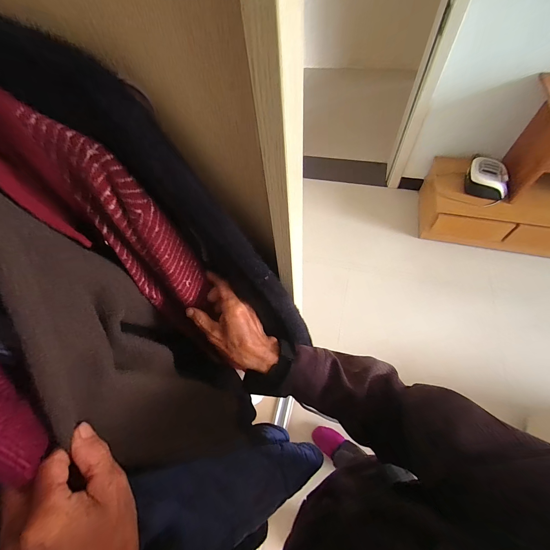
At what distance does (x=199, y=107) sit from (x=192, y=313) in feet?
0.802

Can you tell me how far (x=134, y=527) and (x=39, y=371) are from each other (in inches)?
5.71

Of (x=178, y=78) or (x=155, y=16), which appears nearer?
(x=155, y=16)

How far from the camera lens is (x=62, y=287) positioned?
22.9cm

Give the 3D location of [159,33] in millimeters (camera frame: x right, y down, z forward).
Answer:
(-77, -161, 171)

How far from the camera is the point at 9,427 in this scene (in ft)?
0.600

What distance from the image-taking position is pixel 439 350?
56.76 inches

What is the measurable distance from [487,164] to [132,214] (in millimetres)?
1665

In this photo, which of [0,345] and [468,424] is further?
[468,424]

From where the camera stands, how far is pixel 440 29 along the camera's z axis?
1132mm

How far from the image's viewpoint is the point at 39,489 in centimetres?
18.5

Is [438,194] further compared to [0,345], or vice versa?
[438,194]

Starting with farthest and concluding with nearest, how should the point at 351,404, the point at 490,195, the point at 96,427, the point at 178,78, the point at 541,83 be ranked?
the point at 490,195 > the point at 541,83 > the point at 351,404 > the point at 96,427 > the point at 178,78

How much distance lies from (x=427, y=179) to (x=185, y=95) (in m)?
1.768

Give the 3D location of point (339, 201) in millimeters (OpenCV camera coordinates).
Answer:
(510, -585, 2034)

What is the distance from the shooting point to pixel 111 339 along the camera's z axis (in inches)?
10.56

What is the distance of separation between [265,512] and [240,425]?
0.391ft

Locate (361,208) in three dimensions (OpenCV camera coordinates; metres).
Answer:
(0.671, -0.515, 2.004)

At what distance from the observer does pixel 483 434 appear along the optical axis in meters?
0.260

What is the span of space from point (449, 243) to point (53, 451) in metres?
1.866

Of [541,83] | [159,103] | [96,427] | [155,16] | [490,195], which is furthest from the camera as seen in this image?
[490,195]

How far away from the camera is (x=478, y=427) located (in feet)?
0.883

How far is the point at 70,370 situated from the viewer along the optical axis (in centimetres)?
20.4
